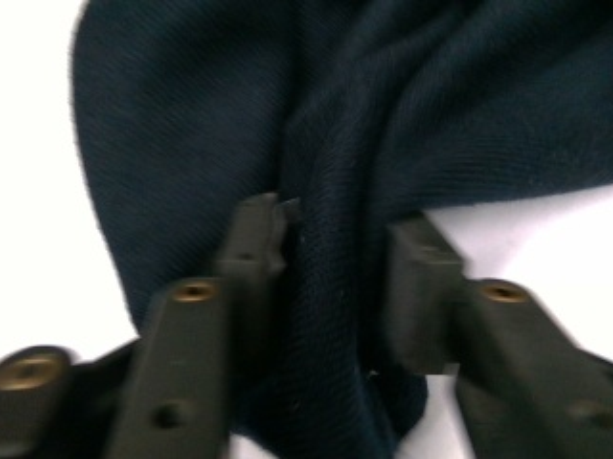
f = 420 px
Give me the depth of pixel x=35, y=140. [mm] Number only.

167

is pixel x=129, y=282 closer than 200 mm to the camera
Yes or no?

yes

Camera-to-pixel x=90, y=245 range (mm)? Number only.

148

